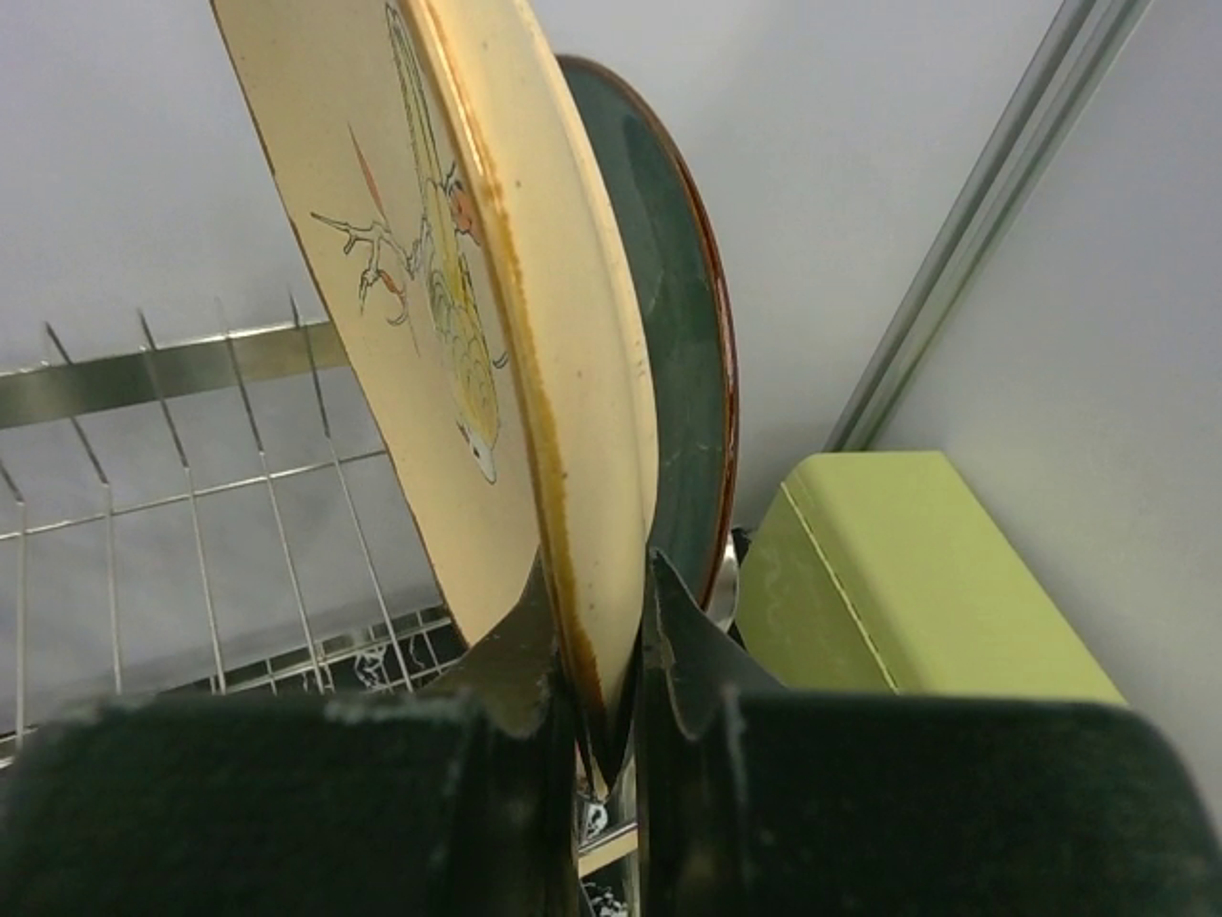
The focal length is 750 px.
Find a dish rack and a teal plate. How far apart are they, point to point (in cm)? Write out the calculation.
Dish rack: pixel (174, 369), depth ≈ 31.7 cm
Teal plate: pixel (678, 325), depth ≈ 17.9 cm
Gap in the image plane ≈ 20.4 cm
Depth gap = 31.7 − 17.9 = 13.8 cm
Distance = √(gap in the image plane² + depth gap²) = √(20.4² + 13.8²) = 24.6 cm
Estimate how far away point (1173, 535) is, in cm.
46.5
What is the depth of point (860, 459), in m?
0.585
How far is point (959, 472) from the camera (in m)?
0.608
